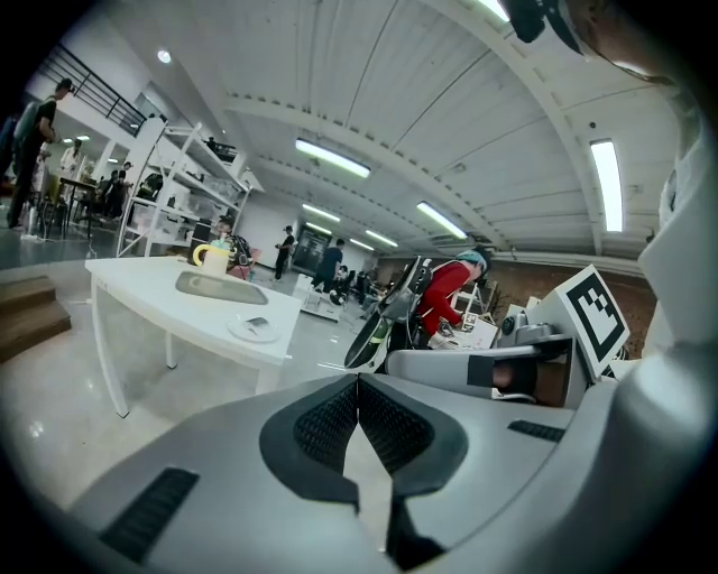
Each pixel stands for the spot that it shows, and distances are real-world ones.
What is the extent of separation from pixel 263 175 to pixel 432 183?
454.4 cm

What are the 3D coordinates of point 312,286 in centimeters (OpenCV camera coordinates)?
(-81.8, -0.7, 309.5)

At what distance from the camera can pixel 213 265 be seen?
672 millimetres

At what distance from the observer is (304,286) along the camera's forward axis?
2956mm

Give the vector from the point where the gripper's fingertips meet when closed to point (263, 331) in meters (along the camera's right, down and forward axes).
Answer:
(-0.260, 0.067, 0.308)

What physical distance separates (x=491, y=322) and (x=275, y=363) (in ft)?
11.181

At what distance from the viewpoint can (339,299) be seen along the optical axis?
116.03 inches

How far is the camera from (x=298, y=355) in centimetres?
169.9

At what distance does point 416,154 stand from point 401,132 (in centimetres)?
39.5

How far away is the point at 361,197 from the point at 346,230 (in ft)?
4.530

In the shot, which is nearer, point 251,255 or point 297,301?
point 297,301

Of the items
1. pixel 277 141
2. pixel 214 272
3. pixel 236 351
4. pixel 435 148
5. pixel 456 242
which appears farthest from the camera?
pixel 456 242

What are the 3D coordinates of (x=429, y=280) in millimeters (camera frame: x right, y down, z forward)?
(411, -34, 920)

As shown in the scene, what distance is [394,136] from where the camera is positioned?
1756 mm

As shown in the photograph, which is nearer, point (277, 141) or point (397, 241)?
point (277, 141)

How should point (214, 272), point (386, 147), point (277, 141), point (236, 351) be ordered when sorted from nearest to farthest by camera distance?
point (236, 351)
point (214, 272)
point (386, 147)
point (277, 141)

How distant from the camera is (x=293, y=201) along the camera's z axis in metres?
4.992

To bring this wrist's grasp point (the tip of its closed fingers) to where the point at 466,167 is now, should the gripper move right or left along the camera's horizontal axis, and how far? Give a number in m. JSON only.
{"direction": "right", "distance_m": 1.448}

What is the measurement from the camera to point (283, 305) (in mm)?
733

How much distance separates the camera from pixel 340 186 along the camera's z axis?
3.722m

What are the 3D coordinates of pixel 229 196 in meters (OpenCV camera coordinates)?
(-2.162, -1.538, 2.298)

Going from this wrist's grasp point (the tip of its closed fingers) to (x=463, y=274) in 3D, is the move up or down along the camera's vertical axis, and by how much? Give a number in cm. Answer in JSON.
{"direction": "up", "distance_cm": 12.7}

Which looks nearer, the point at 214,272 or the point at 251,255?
the point at 214,272

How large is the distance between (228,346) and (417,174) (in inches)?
114.41

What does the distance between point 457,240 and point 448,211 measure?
113.5cm

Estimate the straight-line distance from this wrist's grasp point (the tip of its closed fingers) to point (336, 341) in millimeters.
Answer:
2464

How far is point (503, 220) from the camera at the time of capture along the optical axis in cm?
233.6
